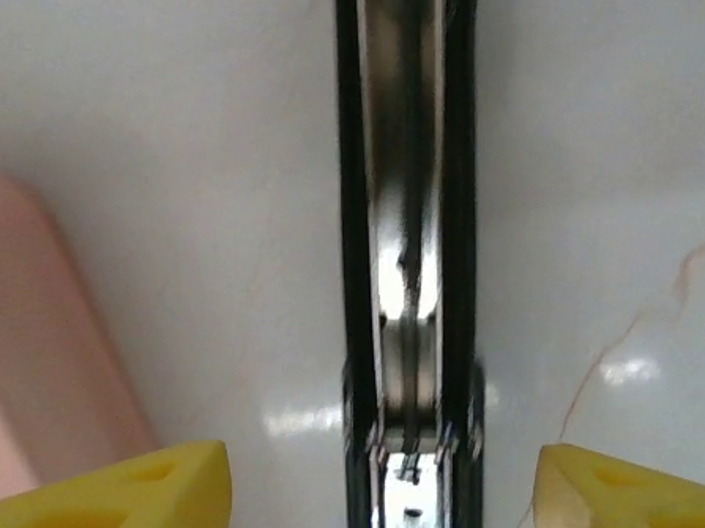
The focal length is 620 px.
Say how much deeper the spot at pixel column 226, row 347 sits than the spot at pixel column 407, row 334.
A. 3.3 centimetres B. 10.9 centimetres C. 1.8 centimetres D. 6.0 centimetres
A
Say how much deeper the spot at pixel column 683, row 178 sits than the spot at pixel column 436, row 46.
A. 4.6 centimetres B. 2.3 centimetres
B
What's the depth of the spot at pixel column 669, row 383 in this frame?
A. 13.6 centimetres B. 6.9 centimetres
A
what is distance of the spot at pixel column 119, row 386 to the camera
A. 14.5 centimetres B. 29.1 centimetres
A
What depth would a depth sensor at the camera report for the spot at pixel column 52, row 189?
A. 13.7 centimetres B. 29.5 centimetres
A
